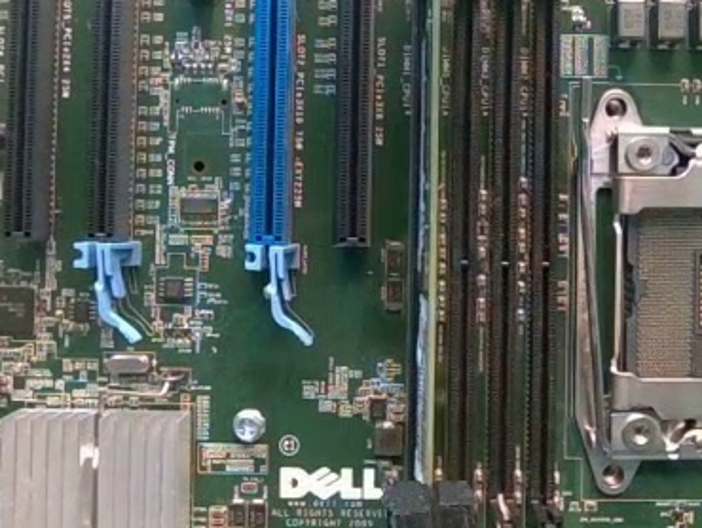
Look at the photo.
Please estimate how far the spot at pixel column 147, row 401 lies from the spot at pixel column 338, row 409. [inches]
1.9in
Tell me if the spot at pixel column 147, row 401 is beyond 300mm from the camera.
no
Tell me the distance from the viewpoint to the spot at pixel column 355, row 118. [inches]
7.2in
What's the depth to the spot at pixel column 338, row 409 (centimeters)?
19.4cm
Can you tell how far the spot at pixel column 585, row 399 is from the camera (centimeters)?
18.9cm
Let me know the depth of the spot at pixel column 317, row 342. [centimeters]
19.4cm
